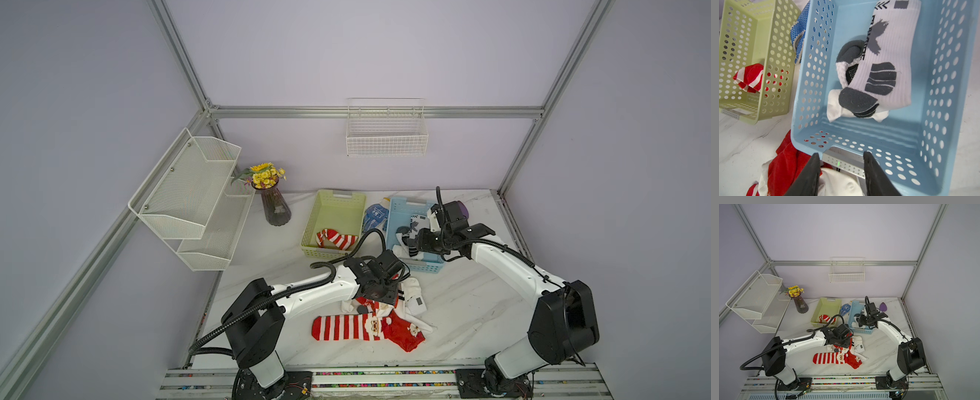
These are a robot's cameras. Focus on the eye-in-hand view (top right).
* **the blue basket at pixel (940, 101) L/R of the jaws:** Right.
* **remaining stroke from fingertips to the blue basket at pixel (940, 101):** 62 millimeters.
